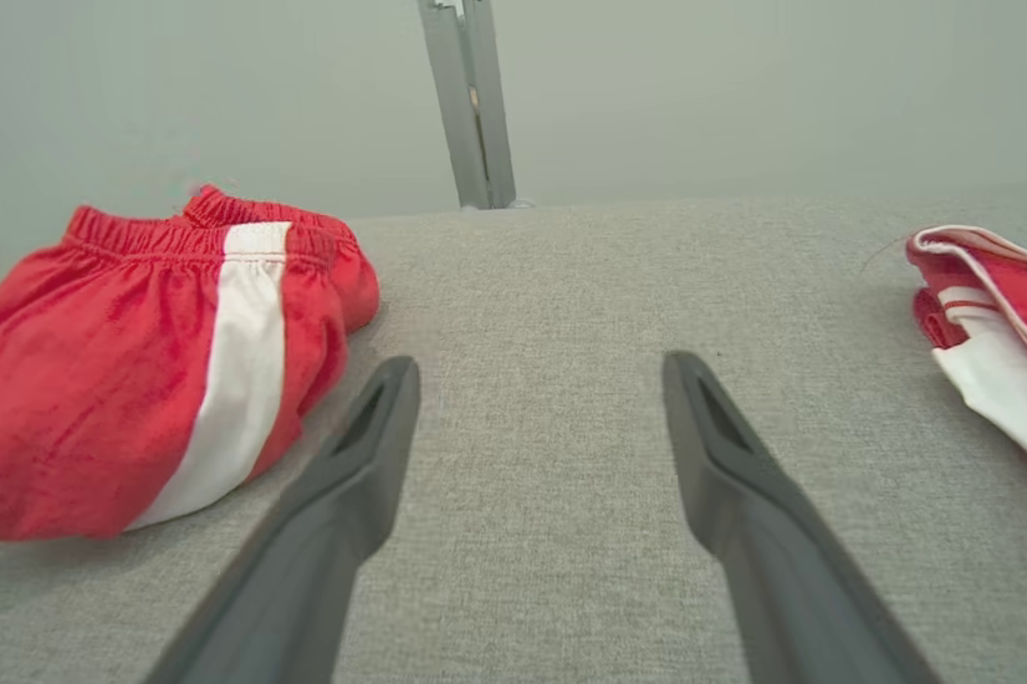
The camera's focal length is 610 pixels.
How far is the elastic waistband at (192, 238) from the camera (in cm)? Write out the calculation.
Real size ≈ 10.7 cm
Edge pixels: (67, 229), (336, 250)
Apparent size = sqrt((336 - 67)^2 + (250 - 229)^2) = 270 px
Distance from the camera = focal length * real size / apparent size = 610 * 10.7 / 270 = 24.2 cm
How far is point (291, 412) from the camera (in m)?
0.235
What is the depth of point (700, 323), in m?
0.290
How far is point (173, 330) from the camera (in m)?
0.224
